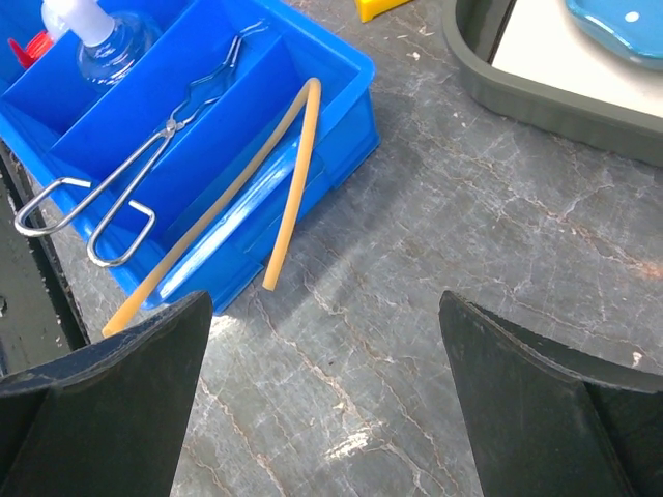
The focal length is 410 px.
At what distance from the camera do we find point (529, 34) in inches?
10.84

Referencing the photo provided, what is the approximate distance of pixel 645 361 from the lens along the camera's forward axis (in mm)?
243

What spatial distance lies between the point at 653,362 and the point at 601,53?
0.20 metres

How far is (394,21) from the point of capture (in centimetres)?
34.2

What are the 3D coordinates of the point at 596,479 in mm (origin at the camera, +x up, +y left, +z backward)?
(-39, -45, -67)

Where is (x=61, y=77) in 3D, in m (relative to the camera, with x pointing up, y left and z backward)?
(0.151, 0.234, -0.350)

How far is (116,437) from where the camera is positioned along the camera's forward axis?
0.08 m

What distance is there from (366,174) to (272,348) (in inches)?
5.84

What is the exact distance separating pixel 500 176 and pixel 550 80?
0.07 meters

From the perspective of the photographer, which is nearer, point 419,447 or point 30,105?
point 419,447

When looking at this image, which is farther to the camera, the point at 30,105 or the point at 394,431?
the point at 30,105

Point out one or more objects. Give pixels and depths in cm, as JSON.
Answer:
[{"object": "bin", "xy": [342, 104], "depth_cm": 23.5}, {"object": "flask", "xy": [98, 35], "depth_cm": 30.4}, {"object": "tubing", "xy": [293, 200], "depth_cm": 22.8}]

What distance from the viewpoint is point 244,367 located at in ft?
0.97

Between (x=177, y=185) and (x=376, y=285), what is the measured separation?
166mm

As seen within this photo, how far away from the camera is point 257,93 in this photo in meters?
0.30

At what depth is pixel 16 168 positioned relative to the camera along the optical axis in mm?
400

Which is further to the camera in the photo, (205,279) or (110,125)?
(110,125)

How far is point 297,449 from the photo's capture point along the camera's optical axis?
27.3 centimetres
